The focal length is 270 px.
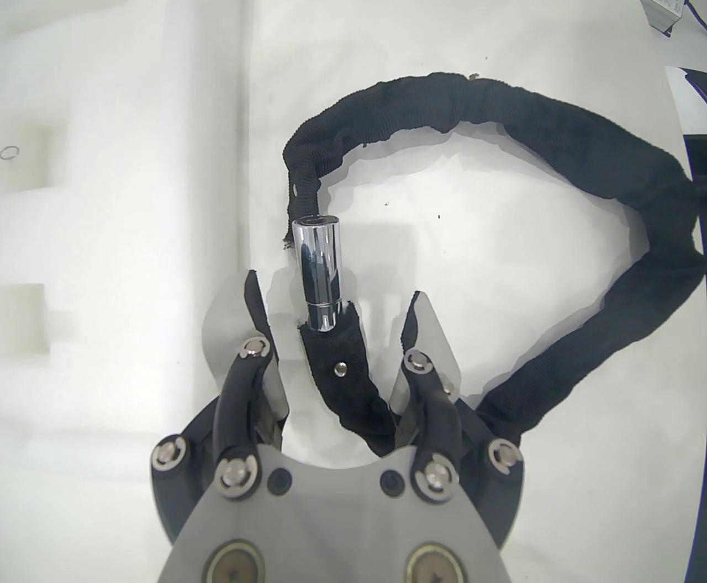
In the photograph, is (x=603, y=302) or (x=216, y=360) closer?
(x=216, y=360)

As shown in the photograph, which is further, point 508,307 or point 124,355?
point 508,307

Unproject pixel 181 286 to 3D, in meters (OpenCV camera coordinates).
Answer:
(-0.066, -0.004, 0.110)

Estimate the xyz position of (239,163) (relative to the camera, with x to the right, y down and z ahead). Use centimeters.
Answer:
(-5.6, -7.5, 14.8)

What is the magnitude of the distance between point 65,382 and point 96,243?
2.72 inches

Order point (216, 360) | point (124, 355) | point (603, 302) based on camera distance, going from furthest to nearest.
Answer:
1. point (603, 302)
2. point (124, 355)
3. point (216, 360)

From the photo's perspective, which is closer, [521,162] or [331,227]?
[331,227]

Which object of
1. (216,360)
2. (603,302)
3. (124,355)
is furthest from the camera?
(603,302)

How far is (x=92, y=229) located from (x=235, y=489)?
133 mm

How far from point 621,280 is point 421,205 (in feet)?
0.376

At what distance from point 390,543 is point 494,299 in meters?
0.128

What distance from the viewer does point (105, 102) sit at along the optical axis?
11.6 centimetres

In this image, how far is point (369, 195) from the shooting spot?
0.145m

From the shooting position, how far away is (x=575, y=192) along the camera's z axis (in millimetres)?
138

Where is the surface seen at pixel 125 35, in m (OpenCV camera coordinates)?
(-0.105, -0.129, 0.115)

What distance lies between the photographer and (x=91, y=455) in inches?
4.46

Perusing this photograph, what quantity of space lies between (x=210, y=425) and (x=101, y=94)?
0.162m

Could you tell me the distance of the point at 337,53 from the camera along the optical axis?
0.145 meters

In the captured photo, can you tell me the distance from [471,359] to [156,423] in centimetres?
15.8

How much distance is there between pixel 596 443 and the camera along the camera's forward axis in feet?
0.458

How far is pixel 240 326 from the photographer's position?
9.6 centimetres

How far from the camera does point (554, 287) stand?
0.459ft

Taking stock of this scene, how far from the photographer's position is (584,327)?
13.2 cm
